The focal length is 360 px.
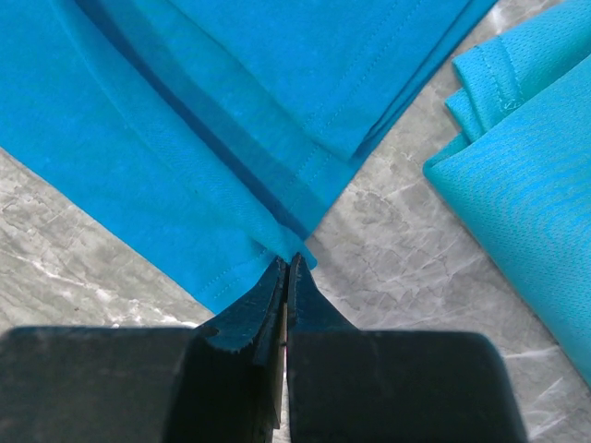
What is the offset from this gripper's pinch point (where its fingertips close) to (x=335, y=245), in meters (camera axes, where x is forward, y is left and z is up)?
(0.022, -0.021, 0.006)

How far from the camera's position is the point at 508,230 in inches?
5.40

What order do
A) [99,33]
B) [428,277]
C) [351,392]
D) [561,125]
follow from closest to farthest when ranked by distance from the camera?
[351,392] < [561,125] < [99,33] < [428,277]

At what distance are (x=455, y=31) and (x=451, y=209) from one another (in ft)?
0.237

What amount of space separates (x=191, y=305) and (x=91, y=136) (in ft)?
0.302

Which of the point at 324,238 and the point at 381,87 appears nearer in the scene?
the point at 381,87

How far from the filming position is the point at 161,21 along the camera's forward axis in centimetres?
14.5

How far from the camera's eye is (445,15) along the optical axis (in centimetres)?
13.7

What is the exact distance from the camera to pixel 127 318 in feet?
0.619

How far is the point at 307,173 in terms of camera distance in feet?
0.525

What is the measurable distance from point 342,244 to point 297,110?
0.211 feet

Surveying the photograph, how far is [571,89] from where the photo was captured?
124mm

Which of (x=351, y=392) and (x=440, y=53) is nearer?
(x=351, y=392)

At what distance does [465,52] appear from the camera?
0.136 metres

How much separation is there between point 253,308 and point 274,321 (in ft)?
0.033

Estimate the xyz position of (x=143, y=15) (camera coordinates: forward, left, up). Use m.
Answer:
(0.144, 0.064, 0.082)

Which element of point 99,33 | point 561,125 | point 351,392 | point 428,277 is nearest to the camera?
point 351,392

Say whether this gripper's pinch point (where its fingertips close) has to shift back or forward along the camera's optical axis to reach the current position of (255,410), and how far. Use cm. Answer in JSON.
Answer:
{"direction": "back", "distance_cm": 8.6}

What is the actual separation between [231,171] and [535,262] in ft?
0.424

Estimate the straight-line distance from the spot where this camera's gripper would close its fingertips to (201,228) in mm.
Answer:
49

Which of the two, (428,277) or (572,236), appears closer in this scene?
(572,236)

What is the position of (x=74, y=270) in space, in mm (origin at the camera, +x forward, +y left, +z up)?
(182, 115, -26)

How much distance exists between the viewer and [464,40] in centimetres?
14.2

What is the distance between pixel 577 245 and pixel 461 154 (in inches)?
2.20

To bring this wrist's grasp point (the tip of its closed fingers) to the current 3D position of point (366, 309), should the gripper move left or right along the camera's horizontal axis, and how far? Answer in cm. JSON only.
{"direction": "right", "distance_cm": 3.7}

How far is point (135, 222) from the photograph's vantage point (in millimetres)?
171

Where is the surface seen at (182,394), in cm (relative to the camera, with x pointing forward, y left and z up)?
(3.2, 1.1, -1.6)
